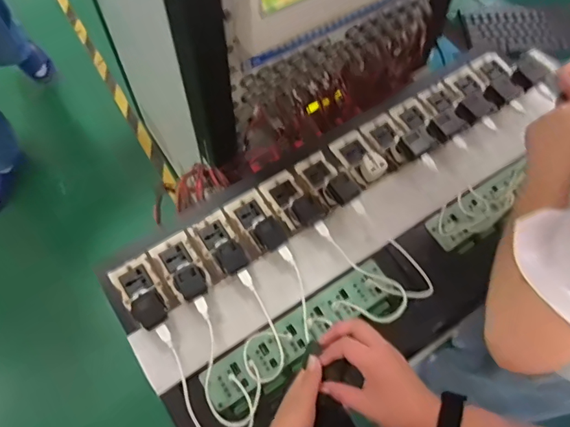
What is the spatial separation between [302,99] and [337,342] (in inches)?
21.34

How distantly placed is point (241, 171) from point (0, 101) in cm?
136.9

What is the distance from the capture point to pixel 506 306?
37.8cm

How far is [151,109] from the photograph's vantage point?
136.2cm

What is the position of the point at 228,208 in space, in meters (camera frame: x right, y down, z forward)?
(-0.094, -0.008, 0.754)

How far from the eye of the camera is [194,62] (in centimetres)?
67.9

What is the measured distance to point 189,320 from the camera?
67.7 centimetres

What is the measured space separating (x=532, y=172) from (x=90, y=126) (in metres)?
1.672

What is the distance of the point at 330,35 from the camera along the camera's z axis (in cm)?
83.0

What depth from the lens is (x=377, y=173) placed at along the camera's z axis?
76.6 centimetres

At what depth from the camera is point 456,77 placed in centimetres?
87.5

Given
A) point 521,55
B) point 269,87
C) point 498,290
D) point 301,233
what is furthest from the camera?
point 521,55

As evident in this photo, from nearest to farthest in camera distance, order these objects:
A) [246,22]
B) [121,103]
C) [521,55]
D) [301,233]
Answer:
1. [246,22]
2. [301,233]
3. [521,55]
4. [121,103]

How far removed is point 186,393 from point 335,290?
0.265m

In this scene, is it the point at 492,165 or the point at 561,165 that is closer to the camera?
the point at 561,165

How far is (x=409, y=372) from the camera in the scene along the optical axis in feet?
1.546

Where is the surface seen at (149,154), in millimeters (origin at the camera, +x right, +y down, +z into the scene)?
(-505, -218, 1687)

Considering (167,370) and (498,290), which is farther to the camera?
(167,370)

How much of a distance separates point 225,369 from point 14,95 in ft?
5.301

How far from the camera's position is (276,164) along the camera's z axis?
87.0cm

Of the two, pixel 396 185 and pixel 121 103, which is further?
pixel 121 103

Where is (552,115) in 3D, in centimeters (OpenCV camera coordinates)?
(29.7, -10.9, 50.2)

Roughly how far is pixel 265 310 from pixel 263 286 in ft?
0.150
